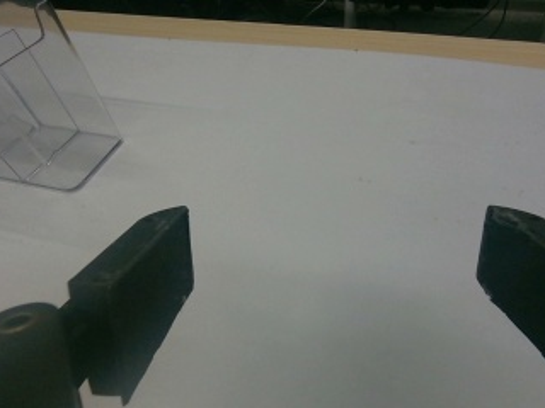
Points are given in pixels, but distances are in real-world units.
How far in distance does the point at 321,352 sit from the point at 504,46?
0.363m

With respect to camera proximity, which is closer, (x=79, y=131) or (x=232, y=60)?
(x=79, y=131)

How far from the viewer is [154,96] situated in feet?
1.075

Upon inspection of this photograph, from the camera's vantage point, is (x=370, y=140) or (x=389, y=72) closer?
(x=370, y=140)

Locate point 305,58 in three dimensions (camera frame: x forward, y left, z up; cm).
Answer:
(33.9, -3.1, 13.4)

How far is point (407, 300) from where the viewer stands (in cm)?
17.7

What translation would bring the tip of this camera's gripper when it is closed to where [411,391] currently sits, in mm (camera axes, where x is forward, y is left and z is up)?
(40, -41, -73)

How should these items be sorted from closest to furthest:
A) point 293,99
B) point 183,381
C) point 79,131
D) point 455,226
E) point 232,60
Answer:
point 183,381 < point 455,226 < point 79,131 < point 293,99 < point 232,60

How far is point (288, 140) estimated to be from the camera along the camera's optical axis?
26.7 cm

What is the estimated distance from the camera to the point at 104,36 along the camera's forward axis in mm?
424

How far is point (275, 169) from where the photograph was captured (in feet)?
0.817

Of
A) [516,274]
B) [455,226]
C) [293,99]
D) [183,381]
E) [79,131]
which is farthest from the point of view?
[293,99]

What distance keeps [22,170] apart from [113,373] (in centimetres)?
23.8

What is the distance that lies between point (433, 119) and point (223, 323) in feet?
0.663

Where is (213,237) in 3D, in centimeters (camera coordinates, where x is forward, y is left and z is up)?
(21.8, 3.3, -1.9)

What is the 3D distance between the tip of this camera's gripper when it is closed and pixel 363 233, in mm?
101

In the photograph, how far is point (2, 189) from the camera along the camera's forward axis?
0.881 ft

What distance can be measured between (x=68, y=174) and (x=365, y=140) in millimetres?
205

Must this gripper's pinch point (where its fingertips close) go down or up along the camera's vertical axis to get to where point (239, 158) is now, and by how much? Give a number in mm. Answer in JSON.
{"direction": "up", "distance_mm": 38}

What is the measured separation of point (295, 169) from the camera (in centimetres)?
24.7

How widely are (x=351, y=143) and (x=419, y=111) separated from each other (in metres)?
0.064

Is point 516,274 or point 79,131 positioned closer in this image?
point 516,274

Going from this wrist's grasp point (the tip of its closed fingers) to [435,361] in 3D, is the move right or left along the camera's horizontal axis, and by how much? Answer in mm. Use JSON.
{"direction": "right", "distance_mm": 54}

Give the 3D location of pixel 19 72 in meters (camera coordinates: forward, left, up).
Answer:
(0.207, 0.134, 0.071)

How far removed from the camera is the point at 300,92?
0.304 metres

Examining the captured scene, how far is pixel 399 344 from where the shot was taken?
16.4 centimetres

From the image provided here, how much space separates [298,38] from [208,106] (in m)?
0.171
